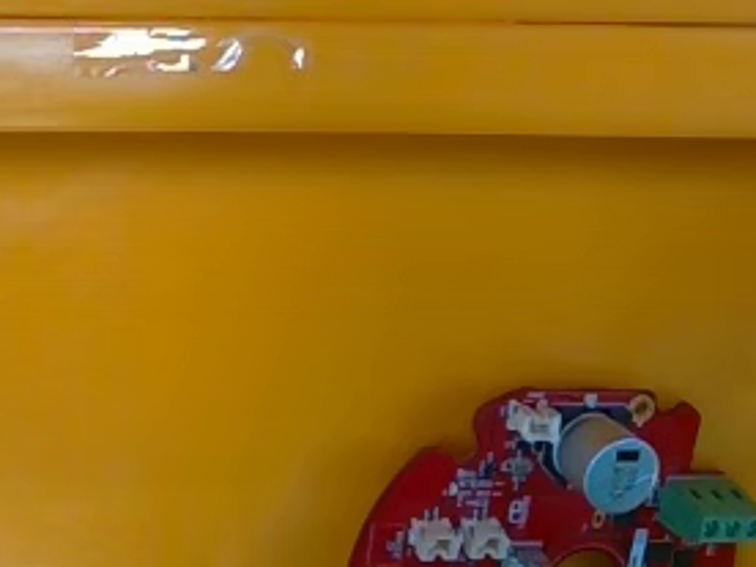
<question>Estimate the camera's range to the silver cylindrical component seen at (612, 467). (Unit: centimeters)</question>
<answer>20.5 centimeters</answer>
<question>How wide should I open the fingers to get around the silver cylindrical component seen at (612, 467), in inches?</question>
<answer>0.8 inches</answer>
